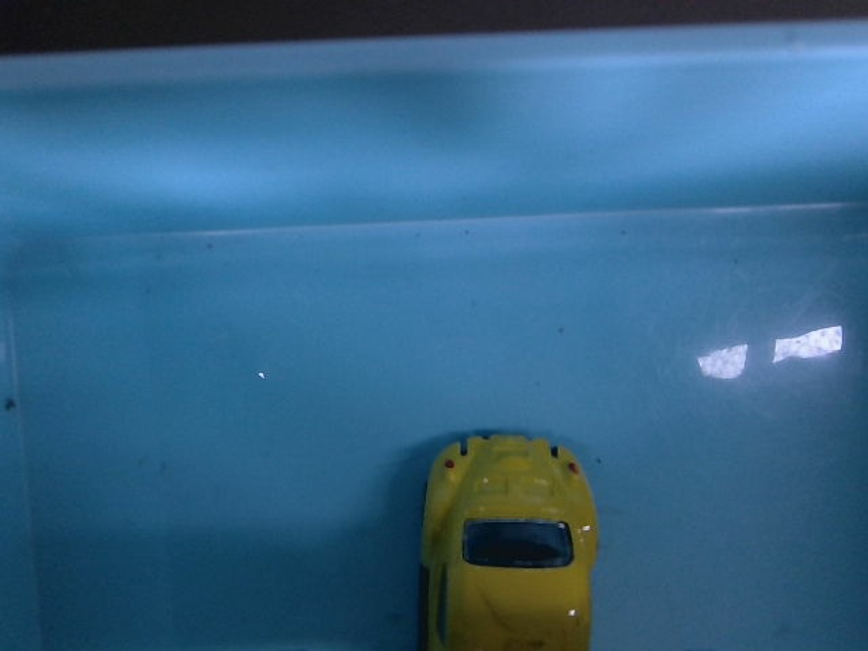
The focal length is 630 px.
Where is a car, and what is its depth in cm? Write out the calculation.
Location: (510, 511)
Endpoints: (422, 542), (596, 542)
Span in the image = 596 - 422 = 174 px
Physical span ≈ 4.4 cm
Distance from the camera = focal length · physical span / span in the image = 630 · 4.4 / 174 = 15.9 cm
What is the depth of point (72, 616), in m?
0.186
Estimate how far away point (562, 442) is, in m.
0.187
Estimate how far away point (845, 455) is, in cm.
18.8
